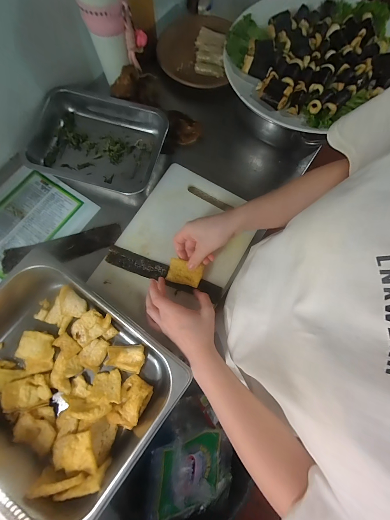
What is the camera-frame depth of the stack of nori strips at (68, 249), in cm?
44.9
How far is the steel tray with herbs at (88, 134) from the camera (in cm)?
48.8
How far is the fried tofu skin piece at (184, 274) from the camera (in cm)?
41.7
